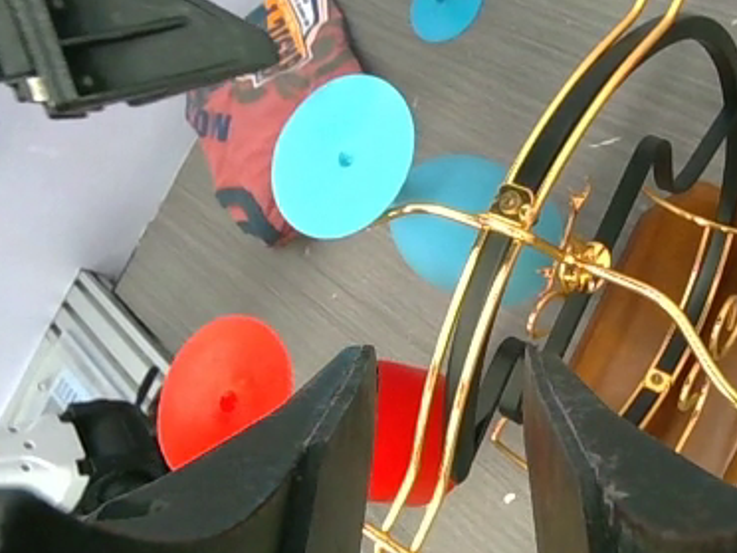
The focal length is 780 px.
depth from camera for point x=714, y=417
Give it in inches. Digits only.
18.3
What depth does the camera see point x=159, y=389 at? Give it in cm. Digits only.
80.4
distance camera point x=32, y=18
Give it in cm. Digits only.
30.3
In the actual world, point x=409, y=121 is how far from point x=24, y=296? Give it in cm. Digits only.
70.3
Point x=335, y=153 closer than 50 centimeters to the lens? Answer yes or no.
Yes
